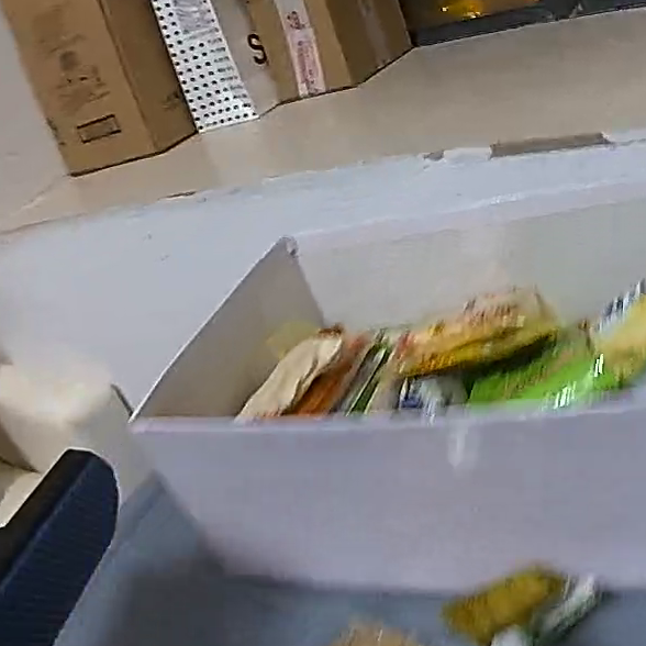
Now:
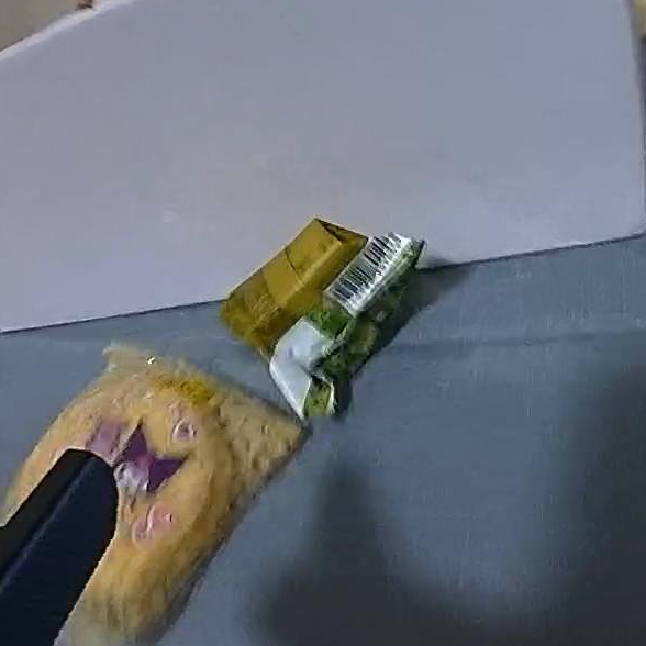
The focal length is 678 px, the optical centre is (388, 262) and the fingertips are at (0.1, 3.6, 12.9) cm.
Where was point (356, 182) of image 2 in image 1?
[556, 533]
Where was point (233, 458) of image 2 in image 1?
out of view
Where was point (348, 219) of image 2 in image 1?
[552, 563]
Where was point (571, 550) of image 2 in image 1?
out of view
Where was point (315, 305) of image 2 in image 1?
[523, 620]
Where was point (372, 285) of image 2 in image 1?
[563, 610]
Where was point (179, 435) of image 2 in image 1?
out of view
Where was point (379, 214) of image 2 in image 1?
[567, 554]
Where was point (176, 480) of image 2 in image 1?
out of view
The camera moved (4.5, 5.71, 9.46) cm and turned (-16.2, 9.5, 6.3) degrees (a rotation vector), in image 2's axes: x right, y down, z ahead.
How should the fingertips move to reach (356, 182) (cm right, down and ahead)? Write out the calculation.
Same point in image 1: (556, 533)
Lens distortion: too large to triangulate
Depth by eye: about 20.2 cm
Right of the camera = (x - centre x) * depth / focal length = (356 - 388) * 20.2 / 678 = -1.0 cm
Down from the camera = (y - centre y) * depth / focal length = (182 - 262) * 20.2 / 678 = -2.4 cm
From the fingertips = (right, down, depth) - fingertips = (-1.0, -2.4, 20.2) - (0.1, 3.6, 12.9) = (-1.1, -6.0, 7.3) cm
If I closed now, would that point be between the fingertips? no
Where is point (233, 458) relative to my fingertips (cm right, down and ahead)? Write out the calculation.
Same point in image 1: out of view, so can't triangulate
Depth by eye: about 18.8 cm
Right of the camera: about -4.5 cm
Down from the camera: about 5.7 cm
From the fingertips = (right, down, depth) - fingertips = (-4.5, 5.7, 18.8) - (0.1, 3.6, 12.9) = (-4.6, 2.1, 5.9) cm
If I closed now, would that point be between the fingertips? no
